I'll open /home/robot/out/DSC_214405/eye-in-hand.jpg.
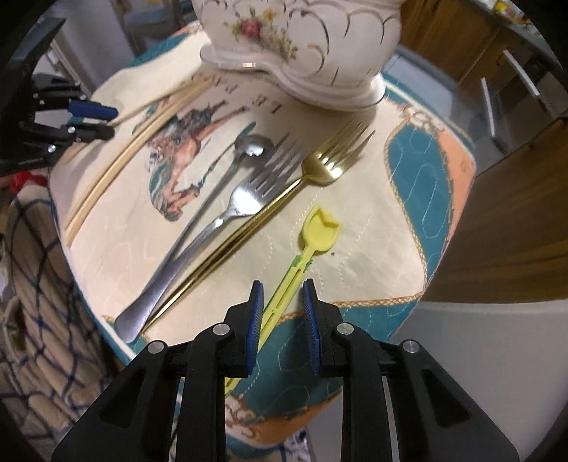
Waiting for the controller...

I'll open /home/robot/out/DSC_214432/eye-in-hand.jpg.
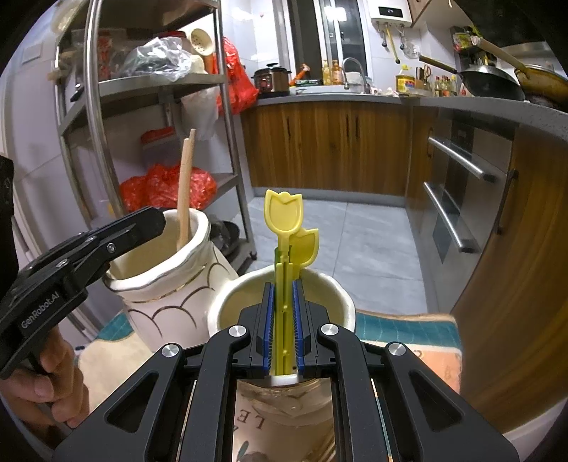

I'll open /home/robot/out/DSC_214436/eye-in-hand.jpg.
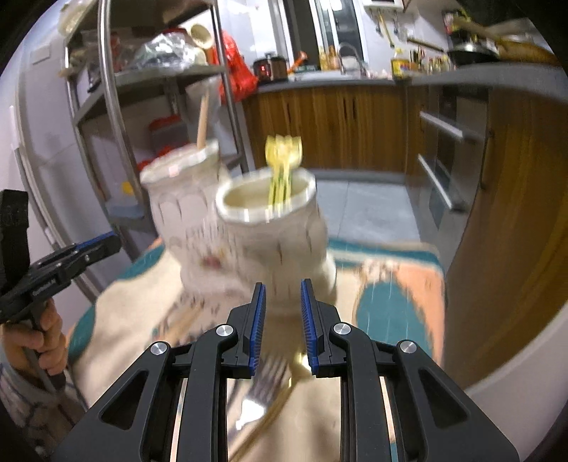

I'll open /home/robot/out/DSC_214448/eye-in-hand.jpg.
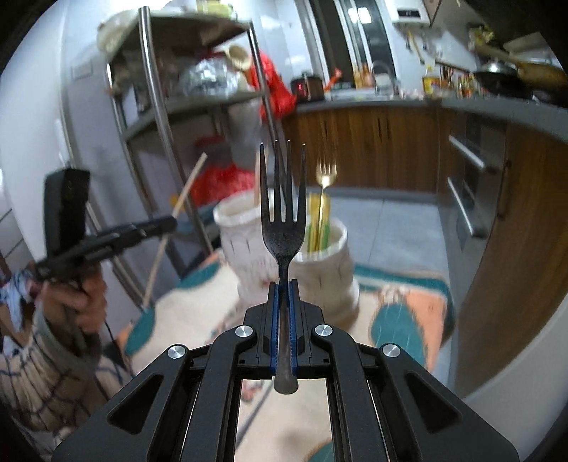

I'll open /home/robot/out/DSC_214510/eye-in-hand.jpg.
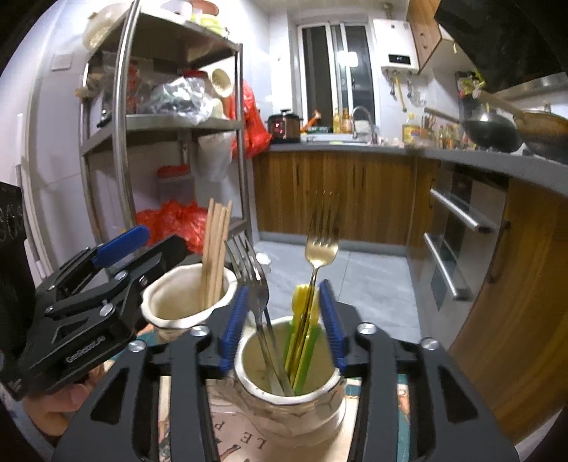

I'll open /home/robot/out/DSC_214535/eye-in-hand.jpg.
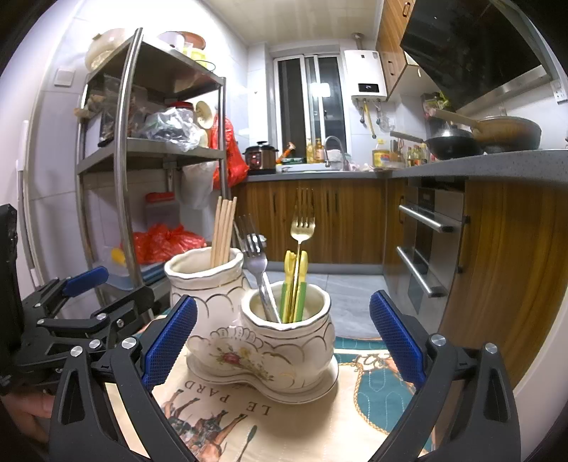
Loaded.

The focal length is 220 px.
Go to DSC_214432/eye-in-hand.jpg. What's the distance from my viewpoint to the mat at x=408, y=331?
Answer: roughly 199 mm
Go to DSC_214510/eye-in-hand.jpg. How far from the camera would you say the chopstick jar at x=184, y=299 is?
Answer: roughly 186 mm
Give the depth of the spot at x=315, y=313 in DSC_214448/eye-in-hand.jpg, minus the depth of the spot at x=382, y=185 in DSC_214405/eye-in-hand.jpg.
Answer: -55 mm
